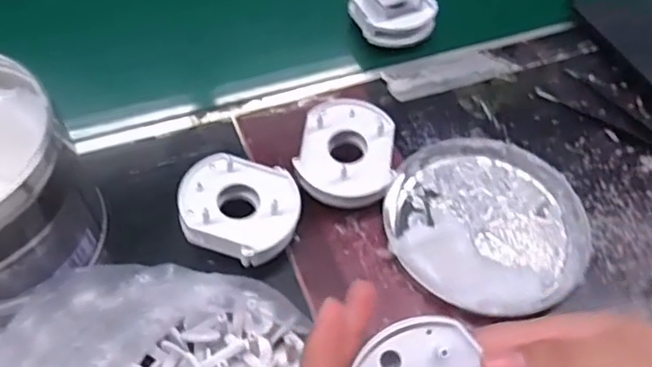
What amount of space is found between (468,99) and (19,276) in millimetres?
332

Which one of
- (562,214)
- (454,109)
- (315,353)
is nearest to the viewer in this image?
(315,353)

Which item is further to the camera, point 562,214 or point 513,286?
point 562,214

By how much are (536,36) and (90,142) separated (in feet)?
1.204

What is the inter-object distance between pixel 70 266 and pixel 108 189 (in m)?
0.073

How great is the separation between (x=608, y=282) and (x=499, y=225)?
0.245 feet

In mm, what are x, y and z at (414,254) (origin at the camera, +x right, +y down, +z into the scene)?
(53, 43, 356)

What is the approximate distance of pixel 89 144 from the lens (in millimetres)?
412

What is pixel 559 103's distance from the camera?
1.509 feet

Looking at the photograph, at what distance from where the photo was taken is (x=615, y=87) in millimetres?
475

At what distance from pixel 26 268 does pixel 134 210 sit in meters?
0.084

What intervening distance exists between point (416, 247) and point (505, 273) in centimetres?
5.8

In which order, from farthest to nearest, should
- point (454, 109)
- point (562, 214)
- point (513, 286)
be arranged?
1. point (454, 109)
2. point (562, 214)
3. point (513, 286)

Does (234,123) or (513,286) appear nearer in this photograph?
(513,286)

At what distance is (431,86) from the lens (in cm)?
46.9

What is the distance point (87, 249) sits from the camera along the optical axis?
356 millimetres

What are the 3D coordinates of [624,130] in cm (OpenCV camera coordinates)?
(22.3, -3.9, 44.4)

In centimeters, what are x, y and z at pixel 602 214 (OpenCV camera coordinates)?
(18.7, 2.1, 40.1)

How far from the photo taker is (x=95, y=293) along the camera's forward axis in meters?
0.329

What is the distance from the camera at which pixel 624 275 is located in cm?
37.6

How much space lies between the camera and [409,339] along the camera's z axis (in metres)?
0.224

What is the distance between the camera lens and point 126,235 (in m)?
0.382

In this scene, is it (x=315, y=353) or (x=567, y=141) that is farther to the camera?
(x=567, y=141)
